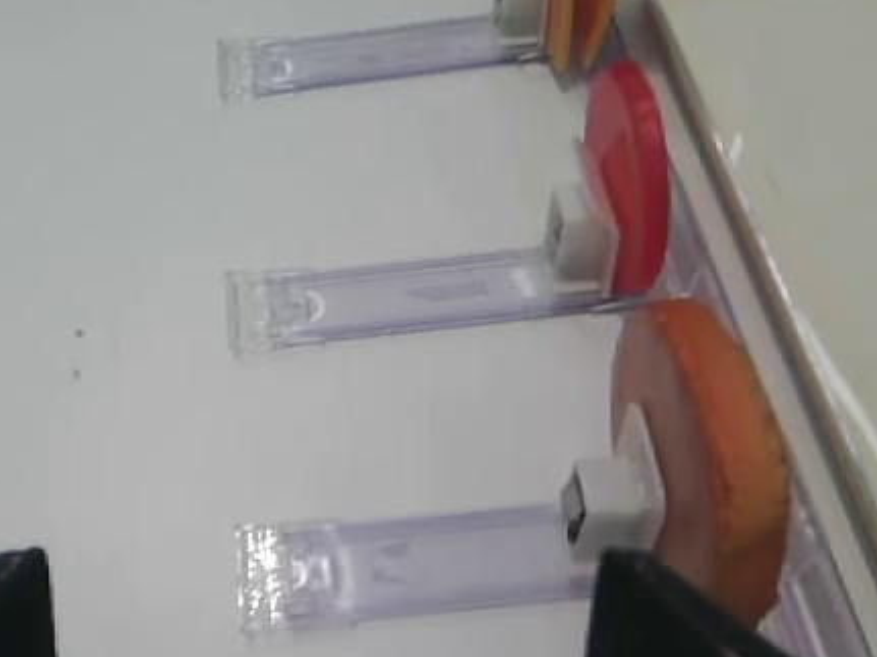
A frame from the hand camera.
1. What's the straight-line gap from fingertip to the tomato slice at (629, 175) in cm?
25.4
